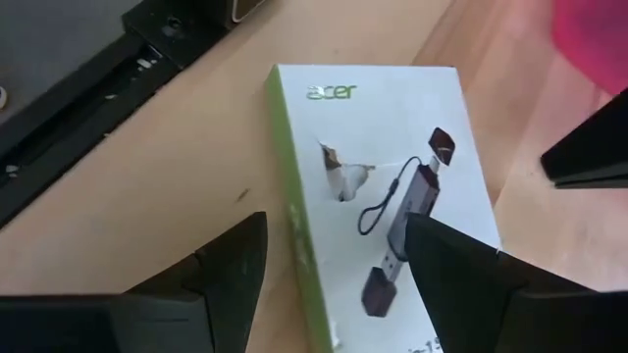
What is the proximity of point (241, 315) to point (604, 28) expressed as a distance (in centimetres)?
27.7

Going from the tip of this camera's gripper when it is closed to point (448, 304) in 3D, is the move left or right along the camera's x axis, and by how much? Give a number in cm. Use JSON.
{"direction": "right", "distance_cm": 2.4}

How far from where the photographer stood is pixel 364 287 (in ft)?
0.336

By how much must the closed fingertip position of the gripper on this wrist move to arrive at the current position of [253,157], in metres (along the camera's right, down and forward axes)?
(-0.030, -0.024, 0.001)

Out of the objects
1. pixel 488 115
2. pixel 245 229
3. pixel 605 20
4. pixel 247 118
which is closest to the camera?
pixel 245 229

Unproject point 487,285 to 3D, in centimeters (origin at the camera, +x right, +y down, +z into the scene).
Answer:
(3.6, 2.3, 6.6)

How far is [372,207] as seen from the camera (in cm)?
10.8

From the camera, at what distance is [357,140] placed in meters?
0.110

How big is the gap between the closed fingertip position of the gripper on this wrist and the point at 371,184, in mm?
18

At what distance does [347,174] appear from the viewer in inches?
4.21

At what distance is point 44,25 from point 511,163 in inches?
7.70

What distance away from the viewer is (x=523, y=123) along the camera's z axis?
6.79 inches

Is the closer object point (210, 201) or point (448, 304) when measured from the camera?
point (448, 304)

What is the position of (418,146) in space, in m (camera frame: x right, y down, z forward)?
(0.040, -0.011, 0.120)

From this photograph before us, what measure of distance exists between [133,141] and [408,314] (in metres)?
0.103

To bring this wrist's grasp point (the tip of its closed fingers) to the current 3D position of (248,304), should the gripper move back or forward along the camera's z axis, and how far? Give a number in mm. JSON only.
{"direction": "back", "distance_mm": 25}

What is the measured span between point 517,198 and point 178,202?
157 mm

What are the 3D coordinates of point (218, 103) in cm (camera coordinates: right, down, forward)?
(-3.2, -2.4, 10.9)

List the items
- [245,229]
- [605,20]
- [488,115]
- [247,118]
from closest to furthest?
[245,229]
[247,118]
[488,115]
[605,20]

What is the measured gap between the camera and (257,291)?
0.303ft

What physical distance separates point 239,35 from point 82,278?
91 millimetres

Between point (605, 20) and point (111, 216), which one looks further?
point (605, 20)

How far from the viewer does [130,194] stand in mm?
94

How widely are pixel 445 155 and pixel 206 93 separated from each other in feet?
0.299

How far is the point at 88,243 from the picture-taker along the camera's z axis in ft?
0.289

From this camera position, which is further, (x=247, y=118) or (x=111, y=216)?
(x=247, y=118)

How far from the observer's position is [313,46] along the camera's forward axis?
0.128 metres
